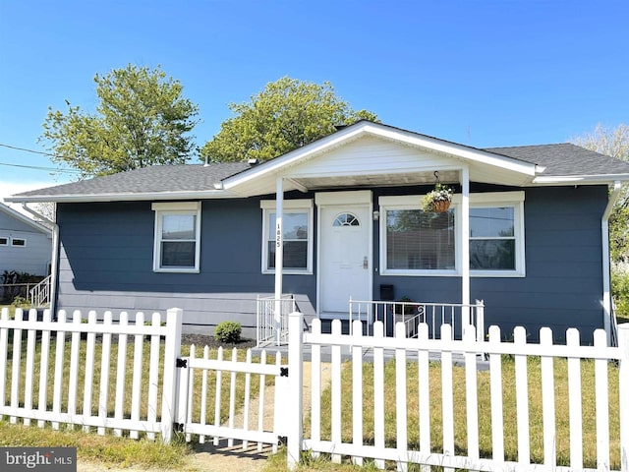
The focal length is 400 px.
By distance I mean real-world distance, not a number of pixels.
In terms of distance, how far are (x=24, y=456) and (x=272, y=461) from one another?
1778 mm

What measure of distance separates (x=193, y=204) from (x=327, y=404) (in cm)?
579

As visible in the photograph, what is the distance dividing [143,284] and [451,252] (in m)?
6.56

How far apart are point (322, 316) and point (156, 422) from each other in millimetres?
5025

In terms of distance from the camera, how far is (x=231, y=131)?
97.0 feet

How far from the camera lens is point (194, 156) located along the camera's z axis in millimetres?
29047

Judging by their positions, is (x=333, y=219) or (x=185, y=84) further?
(x=185, y=84)

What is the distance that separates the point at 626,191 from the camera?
18438 mm

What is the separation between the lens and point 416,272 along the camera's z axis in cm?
759

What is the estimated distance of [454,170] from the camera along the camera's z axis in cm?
644

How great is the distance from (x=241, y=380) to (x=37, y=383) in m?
2.44

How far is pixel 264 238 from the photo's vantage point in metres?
8.28

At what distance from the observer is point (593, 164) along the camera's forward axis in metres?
6.62

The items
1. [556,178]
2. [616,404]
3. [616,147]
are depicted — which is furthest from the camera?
[616,147]

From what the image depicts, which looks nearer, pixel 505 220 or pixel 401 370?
pixel 401 370

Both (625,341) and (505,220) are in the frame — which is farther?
(505,220)

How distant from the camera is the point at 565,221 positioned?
6816 millimetres

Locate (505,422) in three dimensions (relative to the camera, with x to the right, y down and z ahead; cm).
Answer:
(173, 168, 361)

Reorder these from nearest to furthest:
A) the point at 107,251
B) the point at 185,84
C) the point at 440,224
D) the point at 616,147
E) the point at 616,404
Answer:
the point at 616,404
the point at 440,224
the point at 107,251
the point at 616,147
the point at 185,84

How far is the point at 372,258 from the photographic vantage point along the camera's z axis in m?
7.78

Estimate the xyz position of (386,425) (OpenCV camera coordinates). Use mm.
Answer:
(643, 1683, 3555)

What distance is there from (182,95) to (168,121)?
2.22 meters

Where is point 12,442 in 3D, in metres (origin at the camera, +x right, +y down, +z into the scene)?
(-2.35, 1.61, 3.10)
